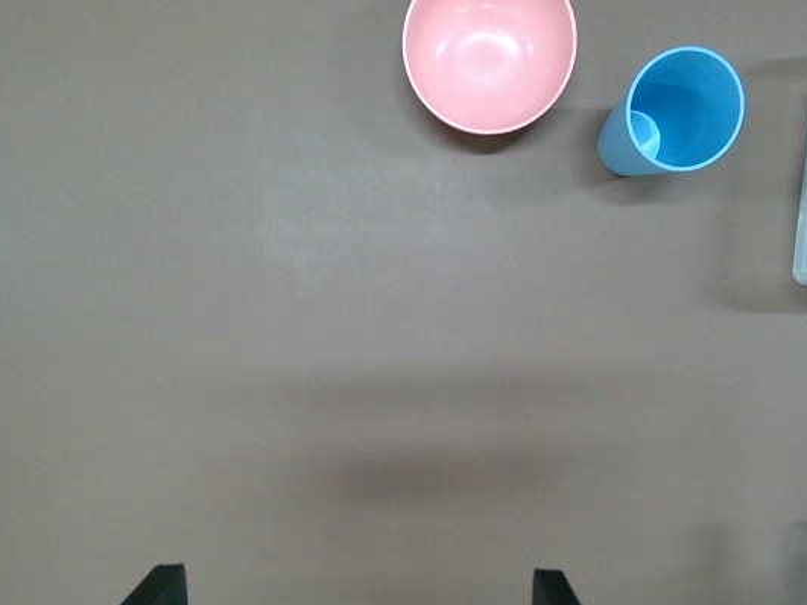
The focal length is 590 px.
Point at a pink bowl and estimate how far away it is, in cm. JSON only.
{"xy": [488, 64], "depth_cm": 49.2}
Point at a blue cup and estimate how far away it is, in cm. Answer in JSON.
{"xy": [678, 117], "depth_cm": 47.3}
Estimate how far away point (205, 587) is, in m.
0.579
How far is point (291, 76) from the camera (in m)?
0.506
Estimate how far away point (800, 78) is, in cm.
50.5
